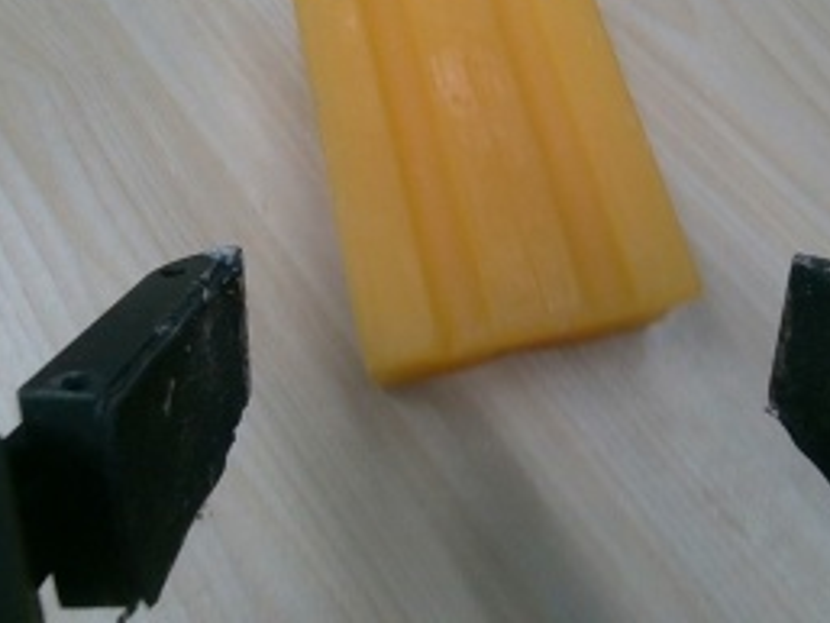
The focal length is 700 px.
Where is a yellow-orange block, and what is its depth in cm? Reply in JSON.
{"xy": [515, 250], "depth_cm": 14.6}
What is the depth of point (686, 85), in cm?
19.9
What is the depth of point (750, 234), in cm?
18.5
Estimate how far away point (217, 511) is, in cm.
15.1
